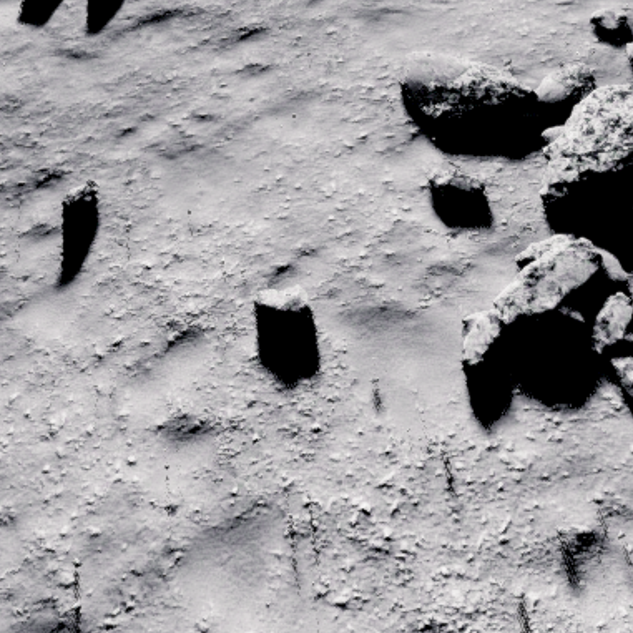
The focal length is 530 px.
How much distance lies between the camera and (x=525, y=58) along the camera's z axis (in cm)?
742

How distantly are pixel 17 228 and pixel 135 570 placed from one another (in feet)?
17.5

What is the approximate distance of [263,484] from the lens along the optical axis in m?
5.65

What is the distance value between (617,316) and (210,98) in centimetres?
676

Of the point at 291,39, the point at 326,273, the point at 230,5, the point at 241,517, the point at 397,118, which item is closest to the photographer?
the point at 241,517

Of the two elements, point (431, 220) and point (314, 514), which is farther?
point (431, 220)

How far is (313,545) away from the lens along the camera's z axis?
17.4 feet

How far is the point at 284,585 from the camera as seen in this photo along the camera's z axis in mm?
5237

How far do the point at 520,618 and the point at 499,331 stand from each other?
2.44m

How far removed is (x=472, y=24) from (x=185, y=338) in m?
6.68

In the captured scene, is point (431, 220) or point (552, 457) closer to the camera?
point (552, 457)

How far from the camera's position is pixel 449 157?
22.6ft

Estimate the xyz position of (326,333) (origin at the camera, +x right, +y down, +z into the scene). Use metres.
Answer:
(0.13, 0.15, 6.15)

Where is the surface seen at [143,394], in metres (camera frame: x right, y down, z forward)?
(-1.92, 0.82, 6.36)

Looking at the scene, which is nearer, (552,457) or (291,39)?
(552,457)

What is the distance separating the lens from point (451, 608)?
486 centimetres

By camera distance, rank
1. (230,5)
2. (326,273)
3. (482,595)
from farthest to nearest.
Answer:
(230,5), (326,273), (482,595)

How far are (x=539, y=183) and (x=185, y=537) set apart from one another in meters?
5.62

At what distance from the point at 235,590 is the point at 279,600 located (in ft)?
1.41

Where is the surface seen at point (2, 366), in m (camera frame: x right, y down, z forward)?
(-3.88, 0.55, 7.09)

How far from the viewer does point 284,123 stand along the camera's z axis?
7769 mm

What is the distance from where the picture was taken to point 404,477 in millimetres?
5352

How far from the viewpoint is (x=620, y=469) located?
4942mm
